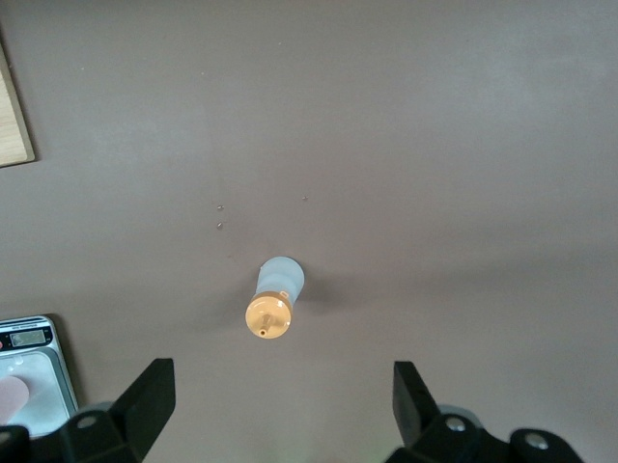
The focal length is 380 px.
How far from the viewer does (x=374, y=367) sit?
61.5 cm

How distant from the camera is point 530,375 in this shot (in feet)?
2.005

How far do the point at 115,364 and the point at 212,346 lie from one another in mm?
172

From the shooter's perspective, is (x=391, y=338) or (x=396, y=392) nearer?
(x=396, y=392)

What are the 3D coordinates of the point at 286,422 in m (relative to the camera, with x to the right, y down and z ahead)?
(-0.043, 0.327, 0.639)

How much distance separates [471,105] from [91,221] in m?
0.599

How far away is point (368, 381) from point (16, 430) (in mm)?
573

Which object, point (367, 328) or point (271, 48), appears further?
point (367, 328)

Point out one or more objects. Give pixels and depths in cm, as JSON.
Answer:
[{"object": "scale", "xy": [38, 371], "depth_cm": 59.2}, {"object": "bottle", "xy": [273, 300], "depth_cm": 42.2}]

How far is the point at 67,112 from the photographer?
1.801 ft

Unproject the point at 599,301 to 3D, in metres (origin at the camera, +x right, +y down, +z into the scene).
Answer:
(0.455, 0.108, 0.584)

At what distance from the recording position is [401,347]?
23.90 inches

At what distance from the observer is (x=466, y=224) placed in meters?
0.566

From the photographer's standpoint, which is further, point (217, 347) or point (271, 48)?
point (217, 347)

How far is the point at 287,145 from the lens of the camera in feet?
1.805

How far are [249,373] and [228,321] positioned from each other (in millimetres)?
98

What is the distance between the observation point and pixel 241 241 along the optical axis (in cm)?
57.9

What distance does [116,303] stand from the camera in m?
0.604
